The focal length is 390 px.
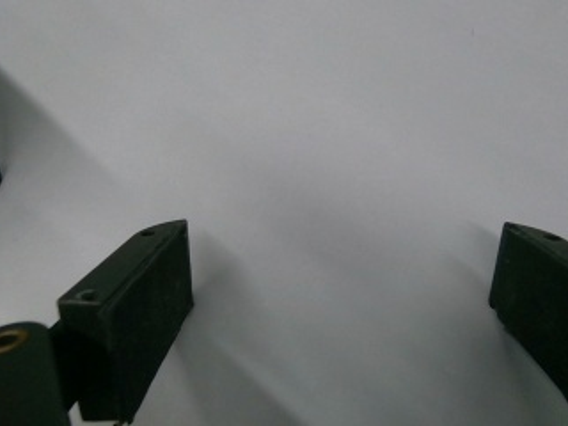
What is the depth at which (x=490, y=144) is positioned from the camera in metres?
0.122

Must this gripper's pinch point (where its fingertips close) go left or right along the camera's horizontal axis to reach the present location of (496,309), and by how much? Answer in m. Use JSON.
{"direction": "right", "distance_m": 0.040}

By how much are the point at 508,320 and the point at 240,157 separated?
0.088 meters

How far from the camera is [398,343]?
0.095 meters

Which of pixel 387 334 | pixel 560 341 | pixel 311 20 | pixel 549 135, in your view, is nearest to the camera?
pixel 560 341

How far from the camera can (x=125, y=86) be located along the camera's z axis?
144mm

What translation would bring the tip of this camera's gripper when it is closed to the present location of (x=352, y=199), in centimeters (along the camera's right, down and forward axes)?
(0.6, -1.0, 0.4)

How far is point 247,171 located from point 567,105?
4.42 inches

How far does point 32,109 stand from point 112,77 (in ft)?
0.096

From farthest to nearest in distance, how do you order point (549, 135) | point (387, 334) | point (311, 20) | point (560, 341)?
point (311, 20) > point (549, 135) > point (387, 334) > point (560, 341)

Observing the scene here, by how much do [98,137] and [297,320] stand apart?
91 mm

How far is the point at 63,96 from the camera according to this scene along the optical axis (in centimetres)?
14.3

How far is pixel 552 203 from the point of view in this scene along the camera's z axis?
11.1 cm

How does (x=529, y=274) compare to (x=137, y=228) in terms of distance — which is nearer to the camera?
(x=529, y=274)

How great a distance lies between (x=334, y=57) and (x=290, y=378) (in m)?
0.113

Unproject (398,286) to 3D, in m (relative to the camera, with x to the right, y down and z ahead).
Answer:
(0.031, 0.020, 0.102)

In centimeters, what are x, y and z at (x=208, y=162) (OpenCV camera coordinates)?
(-2.4, -1.6, 12.5)

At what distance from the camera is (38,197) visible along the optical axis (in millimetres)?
122

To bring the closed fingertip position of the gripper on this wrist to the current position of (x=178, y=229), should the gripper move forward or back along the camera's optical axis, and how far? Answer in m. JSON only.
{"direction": "back", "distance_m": 0.029}

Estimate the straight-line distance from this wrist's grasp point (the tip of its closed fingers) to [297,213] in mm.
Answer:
12

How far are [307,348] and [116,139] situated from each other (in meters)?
0.092

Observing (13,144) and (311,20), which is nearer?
(13,144)

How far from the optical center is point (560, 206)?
0.361 feet

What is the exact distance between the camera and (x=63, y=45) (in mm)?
156

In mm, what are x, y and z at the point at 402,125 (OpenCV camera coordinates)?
(40, -30, 128)

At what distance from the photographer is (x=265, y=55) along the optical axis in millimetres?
148

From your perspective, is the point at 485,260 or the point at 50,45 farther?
the point at 50,45
